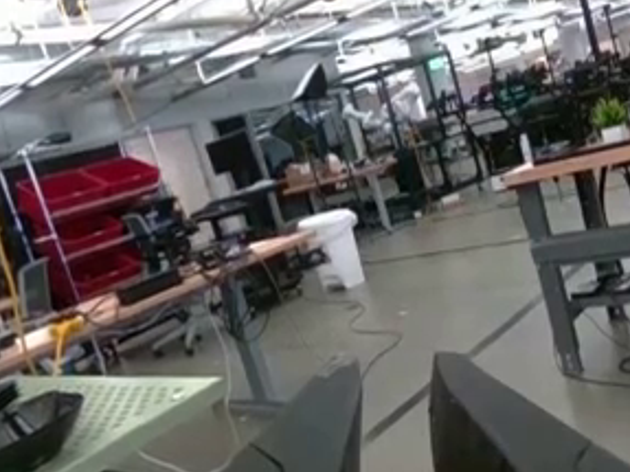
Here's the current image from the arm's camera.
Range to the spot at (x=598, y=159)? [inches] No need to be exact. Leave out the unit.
87
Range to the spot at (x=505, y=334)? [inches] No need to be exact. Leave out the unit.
136
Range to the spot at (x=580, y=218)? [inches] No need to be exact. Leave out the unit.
114
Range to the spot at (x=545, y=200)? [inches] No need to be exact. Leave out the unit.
113
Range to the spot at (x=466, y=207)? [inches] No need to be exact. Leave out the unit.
223
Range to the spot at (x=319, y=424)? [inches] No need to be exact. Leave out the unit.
3
